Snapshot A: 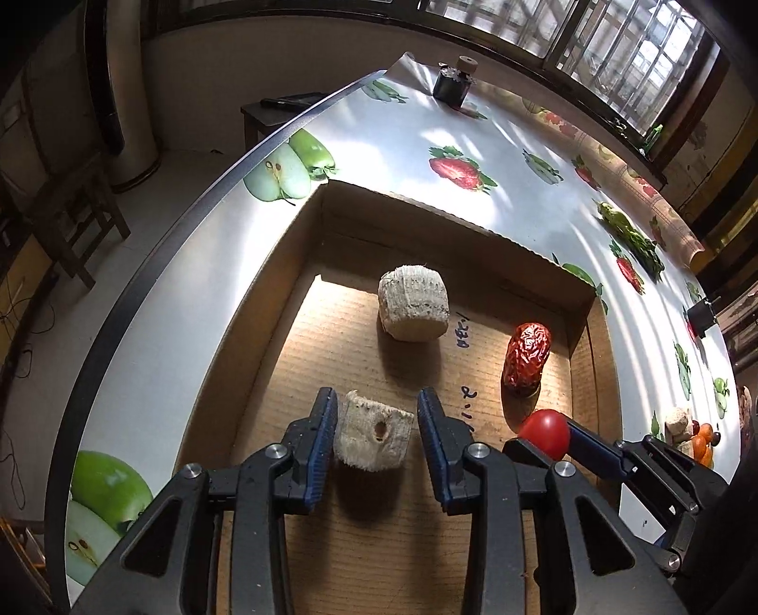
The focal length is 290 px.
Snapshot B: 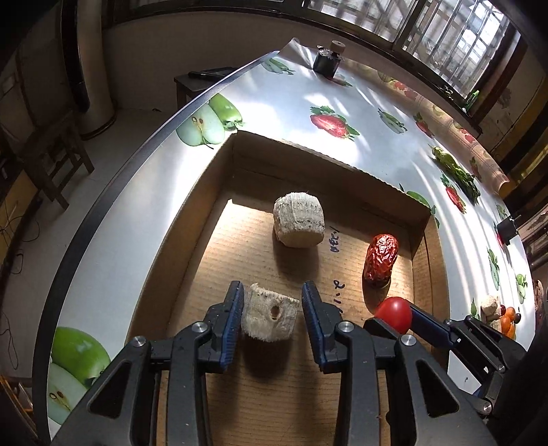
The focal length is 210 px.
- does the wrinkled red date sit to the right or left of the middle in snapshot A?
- Right
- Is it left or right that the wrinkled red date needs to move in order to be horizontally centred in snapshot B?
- Left
